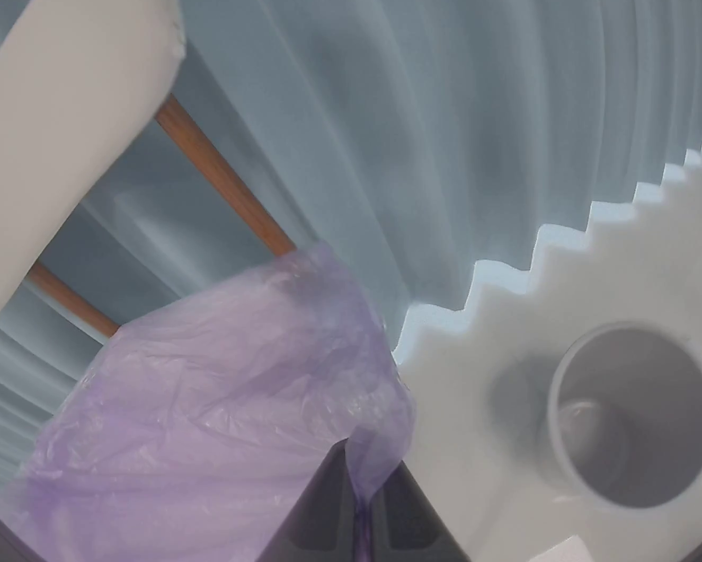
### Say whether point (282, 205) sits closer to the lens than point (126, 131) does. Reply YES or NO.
NO

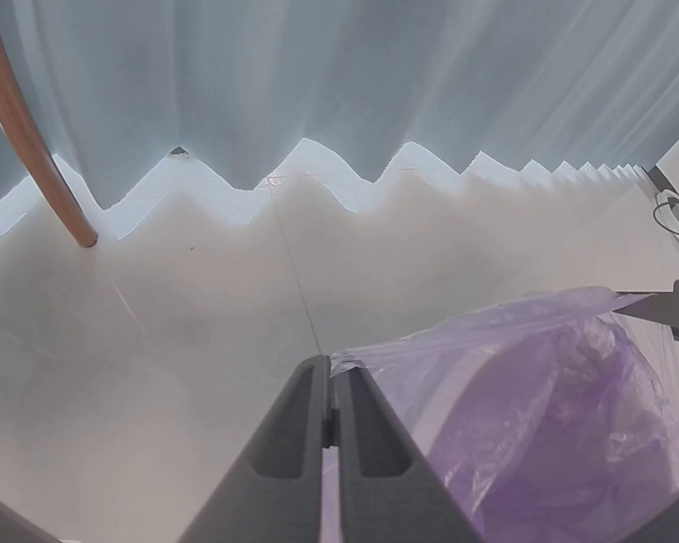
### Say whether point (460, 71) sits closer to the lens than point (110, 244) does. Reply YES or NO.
NO

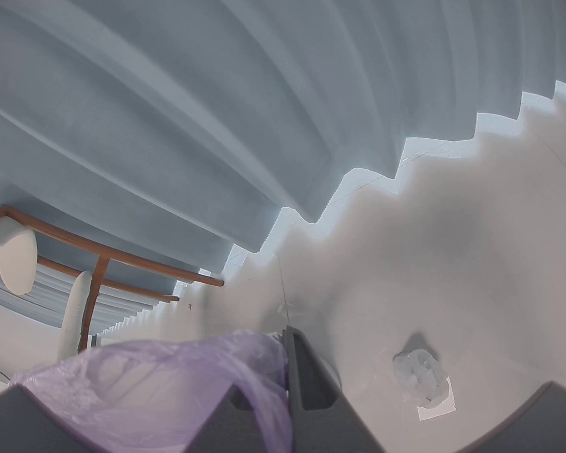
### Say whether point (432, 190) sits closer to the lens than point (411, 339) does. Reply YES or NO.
NO

